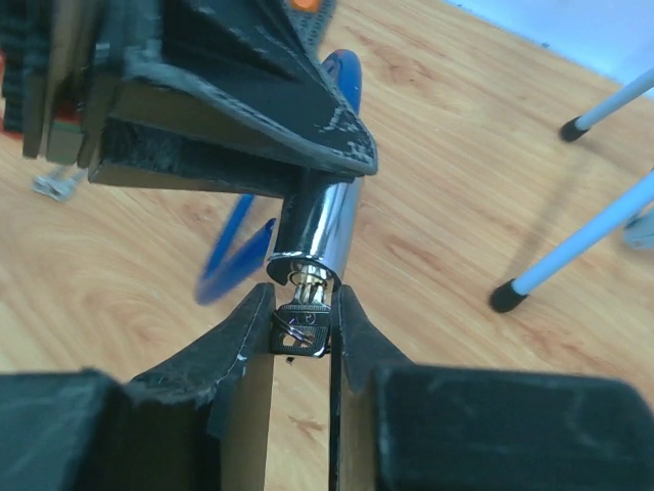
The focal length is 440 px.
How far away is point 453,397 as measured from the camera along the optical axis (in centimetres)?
3.3

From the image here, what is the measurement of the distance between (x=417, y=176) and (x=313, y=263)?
30.4cm

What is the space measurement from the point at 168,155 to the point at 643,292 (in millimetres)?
389

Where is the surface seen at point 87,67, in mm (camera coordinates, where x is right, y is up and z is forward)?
(-49, 37, 88)

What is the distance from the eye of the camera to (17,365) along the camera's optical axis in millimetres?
301

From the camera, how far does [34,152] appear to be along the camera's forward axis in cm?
11.2

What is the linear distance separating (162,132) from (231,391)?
0.093m

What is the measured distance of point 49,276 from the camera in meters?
0.337

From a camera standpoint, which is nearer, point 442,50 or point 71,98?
point 71,98

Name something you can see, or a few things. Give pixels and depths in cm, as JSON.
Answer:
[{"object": "key", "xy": [299, 325], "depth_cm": 12.3}]

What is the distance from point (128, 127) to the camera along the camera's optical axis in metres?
0.124

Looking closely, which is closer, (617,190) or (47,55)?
(47,55)

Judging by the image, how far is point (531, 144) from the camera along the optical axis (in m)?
0.442

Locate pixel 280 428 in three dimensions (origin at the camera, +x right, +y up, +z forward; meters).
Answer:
(-0.031, -0.122, 0.292)

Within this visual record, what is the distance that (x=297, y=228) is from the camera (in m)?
0.133

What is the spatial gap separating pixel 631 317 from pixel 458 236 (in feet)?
0.478

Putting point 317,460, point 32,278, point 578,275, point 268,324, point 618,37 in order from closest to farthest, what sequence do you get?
1. point 268,324
2. point 317,460
3. point 32,278
4. point 578,275
5. point 618,37

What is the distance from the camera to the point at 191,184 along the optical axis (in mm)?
140
